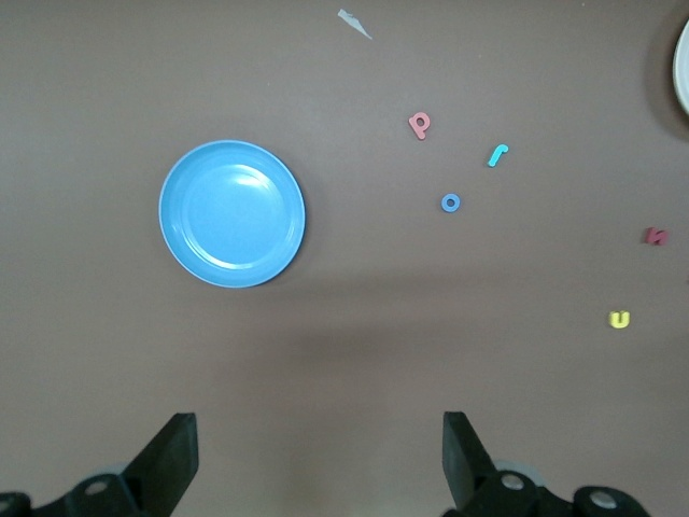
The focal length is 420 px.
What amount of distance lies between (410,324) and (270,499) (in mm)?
364

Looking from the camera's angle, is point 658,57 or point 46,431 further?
point 46,431

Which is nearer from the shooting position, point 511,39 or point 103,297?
point 511,39

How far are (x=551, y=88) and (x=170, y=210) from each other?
536 mm

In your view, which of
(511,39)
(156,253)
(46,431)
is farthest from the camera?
(46,431)

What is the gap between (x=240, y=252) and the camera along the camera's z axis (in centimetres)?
58.7

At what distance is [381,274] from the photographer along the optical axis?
596 mm

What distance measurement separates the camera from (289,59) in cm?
54.5

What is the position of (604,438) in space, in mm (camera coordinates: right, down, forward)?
(396, 271, 638)

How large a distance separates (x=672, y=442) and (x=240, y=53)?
85.0 centimetres

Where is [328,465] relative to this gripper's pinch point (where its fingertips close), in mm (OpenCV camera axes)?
(-20, 255, 487)

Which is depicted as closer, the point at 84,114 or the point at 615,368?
the point at 84,114

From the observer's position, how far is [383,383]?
2.051 ft

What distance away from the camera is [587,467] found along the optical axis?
0.647m

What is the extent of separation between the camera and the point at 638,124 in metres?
0.555

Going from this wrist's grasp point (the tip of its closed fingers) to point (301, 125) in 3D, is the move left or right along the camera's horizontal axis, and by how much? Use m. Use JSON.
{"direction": "left", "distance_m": 0.052}

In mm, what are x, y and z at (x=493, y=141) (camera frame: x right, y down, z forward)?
(197, -164, 561)

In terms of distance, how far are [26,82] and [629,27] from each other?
0.795 metres

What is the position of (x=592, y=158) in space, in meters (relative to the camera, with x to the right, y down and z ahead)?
(0.333, -0.142, 0.564)

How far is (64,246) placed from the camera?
0.593m

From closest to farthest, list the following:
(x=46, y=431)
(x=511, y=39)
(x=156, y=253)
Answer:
(x=511, y=39) < (x=156, y=253) < (x=46, y=431)

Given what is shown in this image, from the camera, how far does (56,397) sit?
25.02 inches

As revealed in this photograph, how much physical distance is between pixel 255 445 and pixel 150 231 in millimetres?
361

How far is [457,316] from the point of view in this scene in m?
0.606

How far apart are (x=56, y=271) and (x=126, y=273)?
0.338 feet

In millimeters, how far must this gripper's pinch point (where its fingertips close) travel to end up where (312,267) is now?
436

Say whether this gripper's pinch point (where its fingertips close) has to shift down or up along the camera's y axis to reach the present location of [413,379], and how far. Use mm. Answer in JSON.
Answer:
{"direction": "down", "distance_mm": 112}
